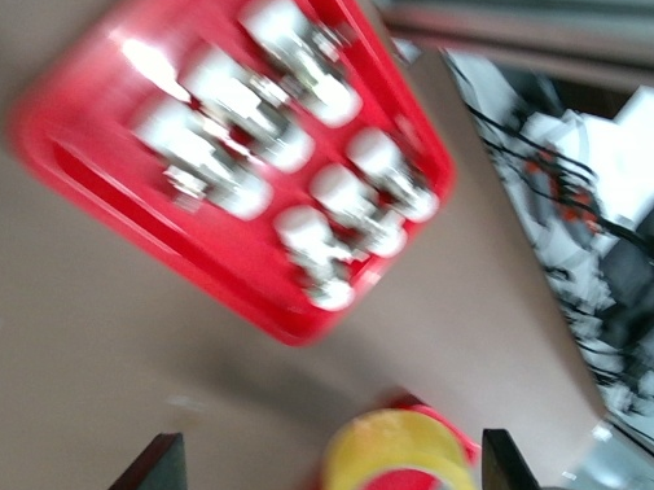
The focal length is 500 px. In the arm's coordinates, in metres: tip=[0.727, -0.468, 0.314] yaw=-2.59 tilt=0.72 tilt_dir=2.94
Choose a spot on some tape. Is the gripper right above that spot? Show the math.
Tape: pixel (391, 440)
Going straight down, the gripper lands at: (135, 155)
Error right in the image ≈ 0.091 m
Error up in the image ≈ -0.169 m
Image right, in the arm's axes = (cos(yaw), sin(yaw)) = (cos(-2.59), sin(-2.59)) = (-0.852, -0.524)
Image up, in the arm's axes = (-sin(yaw), cos(yaw)) = (0.524, -0.852)
Move = error right * image right + error up * image up = 0.091 * (-0.852, -0.524) + (-0.169) * (0.524, -0.852) = (-0.166, 0.096) m
Target = tip + move = (0.727, -0.468) + (-0.166, 0.096) = (0.561, -0.372) m
Distance to move = sqrt((-0.166)^2 + 0.096^2) = 0.192 m
Lined up (within 0.02 m)? 0.192 >= 0.02, so no
